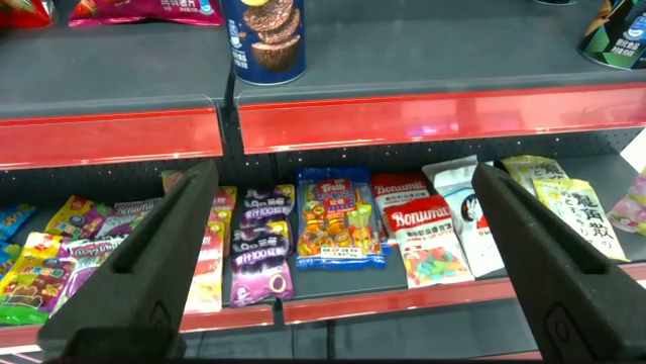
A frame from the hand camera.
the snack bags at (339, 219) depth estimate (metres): 0.654
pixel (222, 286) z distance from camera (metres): 0.593
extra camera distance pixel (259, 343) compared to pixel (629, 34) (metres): 0.365
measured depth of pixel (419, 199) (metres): 0.677
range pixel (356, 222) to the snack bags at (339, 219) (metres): 0.036
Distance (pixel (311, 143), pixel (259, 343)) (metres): 0.532
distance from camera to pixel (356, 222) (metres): 0.650
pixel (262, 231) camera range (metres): 0.662
